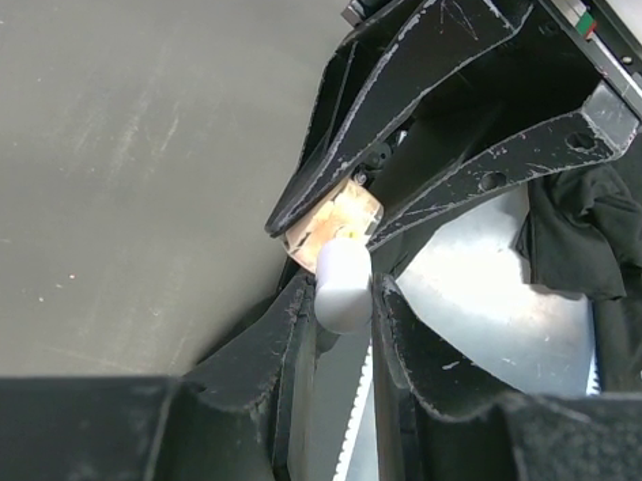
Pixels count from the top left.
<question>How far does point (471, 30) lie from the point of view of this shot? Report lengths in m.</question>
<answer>0.135 metres</answer>
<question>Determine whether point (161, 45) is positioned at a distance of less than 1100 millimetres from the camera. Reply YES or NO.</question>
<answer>YES</answer>
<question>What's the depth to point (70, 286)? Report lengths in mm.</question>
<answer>446 millimetres</answer>
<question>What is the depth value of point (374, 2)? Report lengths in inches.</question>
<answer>7.9 inches</answer>
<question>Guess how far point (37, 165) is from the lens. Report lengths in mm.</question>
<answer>440 millimetres</answer>
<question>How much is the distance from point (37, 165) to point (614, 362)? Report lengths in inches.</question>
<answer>28.9 inches</answer>
